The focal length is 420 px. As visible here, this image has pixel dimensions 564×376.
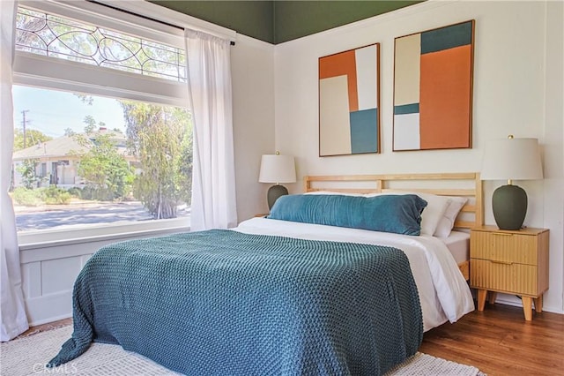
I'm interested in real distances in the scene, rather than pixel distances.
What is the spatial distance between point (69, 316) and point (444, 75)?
3.61 m

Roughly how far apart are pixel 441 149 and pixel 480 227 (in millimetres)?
759

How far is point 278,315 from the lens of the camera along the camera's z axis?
1.67m

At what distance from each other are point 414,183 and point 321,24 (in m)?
2.01

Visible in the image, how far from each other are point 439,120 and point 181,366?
9.21 feet

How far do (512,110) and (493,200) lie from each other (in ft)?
2.46

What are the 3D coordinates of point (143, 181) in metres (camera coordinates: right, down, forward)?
(-1.28, -0.06, 3.82)

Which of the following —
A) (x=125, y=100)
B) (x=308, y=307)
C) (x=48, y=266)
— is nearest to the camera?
(x=308, y=307)

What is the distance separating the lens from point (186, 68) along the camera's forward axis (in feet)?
12.9

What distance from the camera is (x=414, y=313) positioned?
7.34 ft

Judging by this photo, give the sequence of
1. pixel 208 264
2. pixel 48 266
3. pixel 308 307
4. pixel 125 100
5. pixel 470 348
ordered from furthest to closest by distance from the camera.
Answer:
pixel 125 100
pixel 48 266
pixel 470 348
pixel 208 264
pixel 308 307

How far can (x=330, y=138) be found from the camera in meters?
4.39

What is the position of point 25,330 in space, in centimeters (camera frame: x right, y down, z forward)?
(-177, 98, 287)

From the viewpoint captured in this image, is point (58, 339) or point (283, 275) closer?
point (283, 275)

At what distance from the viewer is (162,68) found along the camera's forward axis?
3928mm

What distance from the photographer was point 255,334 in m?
1.74

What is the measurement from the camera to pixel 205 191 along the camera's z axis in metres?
4.04

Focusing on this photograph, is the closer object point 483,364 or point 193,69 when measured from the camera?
point 483,364

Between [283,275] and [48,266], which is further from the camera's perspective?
[48,266]

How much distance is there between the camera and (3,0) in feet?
9.12

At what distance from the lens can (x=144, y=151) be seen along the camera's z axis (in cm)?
384

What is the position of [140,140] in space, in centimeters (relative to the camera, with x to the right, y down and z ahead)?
(-129, -43, 381)

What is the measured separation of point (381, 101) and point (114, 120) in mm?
2450
